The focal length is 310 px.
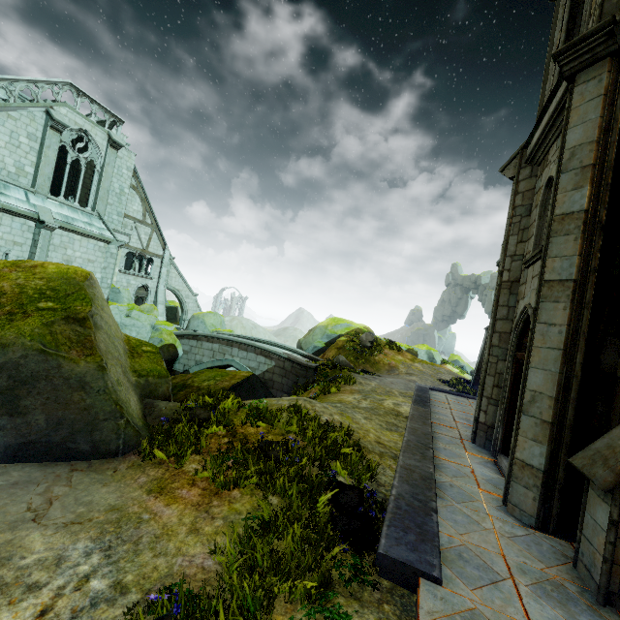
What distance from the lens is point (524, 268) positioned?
8414 mm

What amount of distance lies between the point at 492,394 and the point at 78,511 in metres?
9.48

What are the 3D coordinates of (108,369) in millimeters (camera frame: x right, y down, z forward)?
(-4116, 1220, 6348)

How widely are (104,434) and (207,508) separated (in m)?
2.58

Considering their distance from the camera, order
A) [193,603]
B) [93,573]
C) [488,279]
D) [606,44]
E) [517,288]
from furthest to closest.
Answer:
[488,279]
[517,288]
[606,44]
[93,573]
[193,603]

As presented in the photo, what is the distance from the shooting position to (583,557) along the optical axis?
4086mm

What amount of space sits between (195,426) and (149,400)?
2.08 metres

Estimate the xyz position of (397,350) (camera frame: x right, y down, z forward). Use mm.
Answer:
(7234, 3317, 25578)

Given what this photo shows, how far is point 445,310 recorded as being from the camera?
3002 inches

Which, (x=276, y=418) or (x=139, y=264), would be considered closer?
(x=276, y=418)

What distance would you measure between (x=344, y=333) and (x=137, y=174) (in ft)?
70.4

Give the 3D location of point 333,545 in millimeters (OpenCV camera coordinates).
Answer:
(313, 3115, 4094)

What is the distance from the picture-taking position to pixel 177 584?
329 cm

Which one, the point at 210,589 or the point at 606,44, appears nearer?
the point at 210,589

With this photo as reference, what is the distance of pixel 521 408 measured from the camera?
18.9 feet

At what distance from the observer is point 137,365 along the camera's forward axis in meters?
8.27

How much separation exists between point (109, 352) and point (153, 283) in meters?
24.1

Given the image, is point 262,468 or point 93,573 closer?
point 93,573

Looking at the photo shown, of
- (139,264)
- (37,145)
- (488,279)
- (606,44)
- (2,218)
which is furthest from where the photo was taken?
(488,279)

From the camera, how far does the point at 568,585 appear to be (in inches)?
151

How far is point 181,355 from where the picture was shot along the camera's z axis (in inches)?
890

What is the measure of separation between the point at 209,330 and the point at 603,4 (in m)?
27.2

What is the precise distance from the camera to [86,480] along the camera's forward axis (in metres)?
4.84
